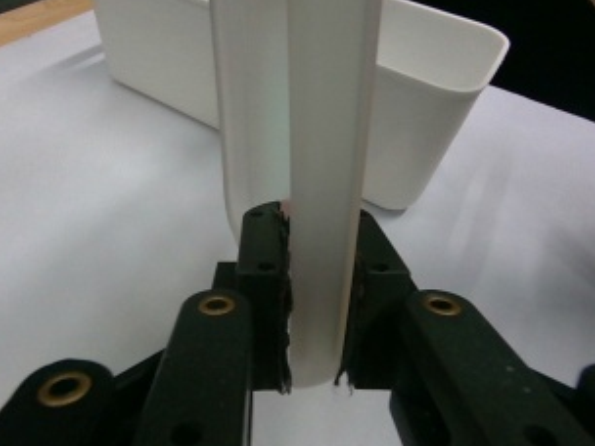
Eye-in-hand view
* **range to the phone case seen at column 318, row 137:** 62 millimeters.
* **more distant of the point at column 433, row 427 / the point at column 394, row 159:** The point at column 394, row 159.
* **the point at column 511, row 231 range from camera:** 290 millimeters.
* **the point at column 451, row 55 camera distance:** 290 millimeters.
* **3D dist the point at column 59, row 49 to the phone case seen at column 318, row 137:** 395 millimeters.
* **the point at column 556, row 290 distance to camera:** 262 millimeters.
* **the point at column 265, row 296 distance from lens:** 77 millimeters.
